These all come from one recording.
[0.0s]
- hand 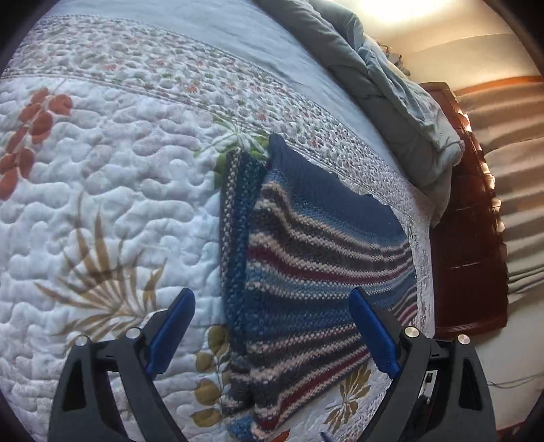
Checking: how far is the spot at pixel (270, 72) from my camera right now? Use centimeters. 29.5 cm
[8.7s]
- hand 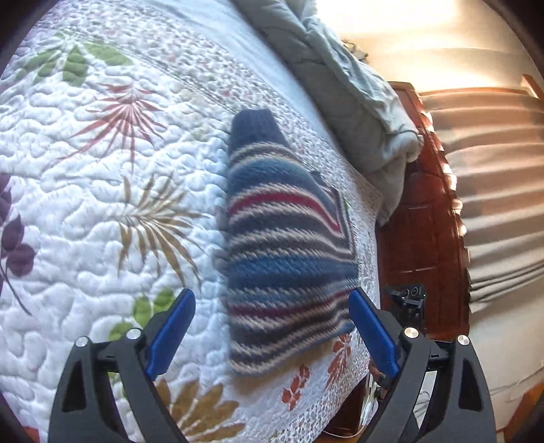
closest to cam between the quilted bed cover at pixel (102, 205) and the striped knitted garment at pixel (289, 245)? The quilted bed cover
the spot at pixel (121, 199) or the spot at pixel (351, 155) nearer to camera The spot at pixel (121, 199)
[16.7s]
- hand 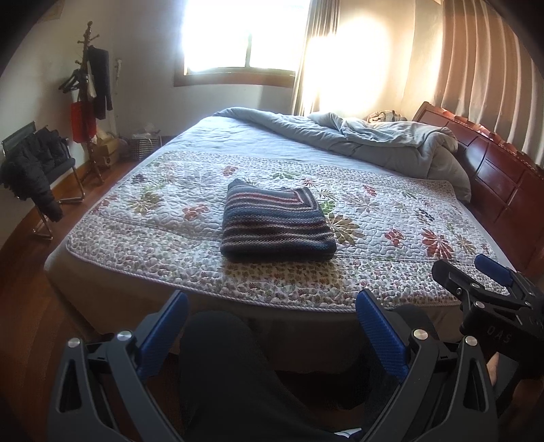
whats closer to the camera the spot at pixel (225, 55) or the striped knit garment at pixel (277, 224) The striped knit garment at pixel (277, 224)
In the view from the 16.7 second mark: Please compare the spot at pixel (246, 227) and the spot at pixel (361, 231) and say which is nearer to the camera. The spot at pixel (246, 227)
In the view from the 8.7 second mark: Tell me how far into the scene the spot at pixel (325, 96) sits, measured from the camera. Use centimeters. 53.3 cm
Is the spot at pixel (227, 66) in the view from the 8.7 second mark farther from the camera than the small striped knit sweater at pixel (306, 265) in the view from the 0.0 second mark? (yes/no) Yes
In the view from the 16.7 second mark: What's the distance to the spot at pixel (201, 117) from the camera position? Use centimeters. 200.6 cm
